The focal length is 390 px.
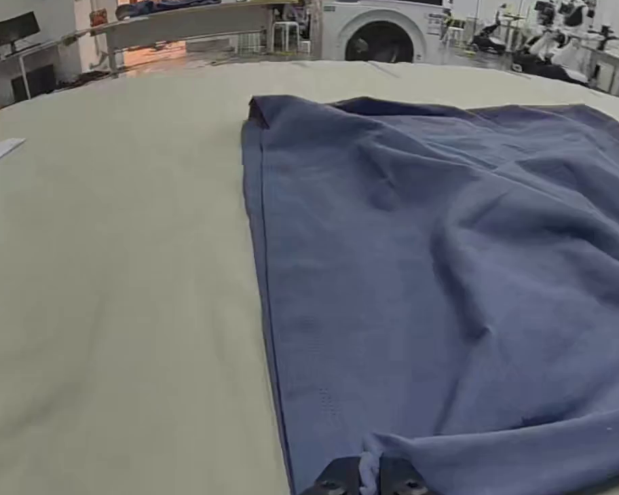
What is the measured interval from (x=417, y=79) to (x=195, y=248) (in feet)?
2.062

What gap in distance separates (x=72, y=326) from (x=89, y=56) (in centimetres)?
685.8

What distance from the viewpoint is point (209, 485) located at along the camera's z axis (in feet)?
0.384

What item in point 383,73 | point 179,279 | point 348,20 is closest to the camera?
point 179,279

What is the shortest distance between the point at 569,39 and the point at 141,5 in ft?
15.843

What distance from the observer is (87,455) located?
0.123m

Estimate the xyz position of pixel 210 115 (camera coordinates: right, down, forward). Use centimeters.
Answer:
(-12.8, -16.8, 46.7)

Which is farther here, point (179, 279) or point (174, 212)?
point (174, 212)

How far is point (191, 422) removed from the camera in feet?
0.453

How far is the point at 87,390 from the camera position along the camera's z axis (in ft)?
0.488

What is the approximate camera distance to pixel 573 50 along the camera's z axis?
3.752 m

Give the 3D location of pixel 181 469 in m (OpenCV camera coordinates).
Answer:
(-0.050, 0.079, 0.121)

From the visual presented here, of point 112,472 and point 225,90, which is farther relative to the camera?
point 225,90

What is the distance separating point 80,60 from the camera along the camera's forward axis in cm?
494.4

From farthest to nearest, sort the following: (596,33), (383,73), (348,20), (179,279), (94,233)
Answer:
(596,33), (348,20), (383,73), (94,233), (179,279)

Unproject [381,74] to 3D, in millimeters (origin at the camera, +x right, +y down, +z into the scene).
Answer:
(132, -348, 713)

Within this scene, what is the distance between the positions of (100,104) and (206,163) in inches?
16.25

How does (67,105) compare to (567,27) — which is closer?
(67,105)

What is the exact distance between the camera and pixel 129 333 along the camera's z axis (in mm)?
176

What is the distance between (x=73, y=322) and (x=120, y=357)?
0.043 m

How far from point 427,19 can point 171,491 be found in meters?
2.073

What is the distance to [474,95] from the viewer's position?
1.959ft

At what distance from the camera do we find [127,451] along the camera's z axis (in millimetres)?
126
